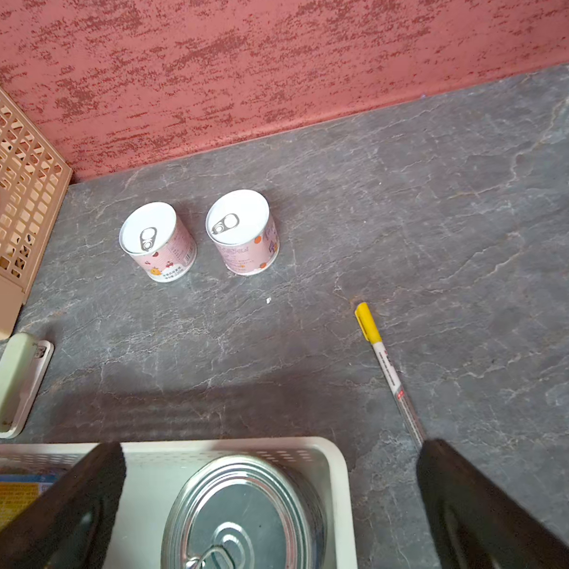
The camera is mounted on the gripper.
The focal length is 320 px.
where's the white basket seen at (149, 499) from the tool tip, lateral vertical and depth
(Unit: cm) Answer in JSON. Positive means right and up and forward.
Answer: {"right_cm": -11.0, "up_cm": -21.5, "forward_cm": 11.7}
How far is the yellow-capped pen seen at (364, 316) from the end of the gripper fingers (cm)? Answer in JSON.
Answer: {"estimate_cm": 25.3}
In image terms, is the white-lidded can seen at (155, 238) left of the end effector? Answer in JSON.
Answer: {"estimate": true}
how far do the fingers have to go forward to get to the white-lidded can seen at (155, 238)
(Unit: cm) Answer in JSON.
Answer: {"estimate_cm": 29.7}
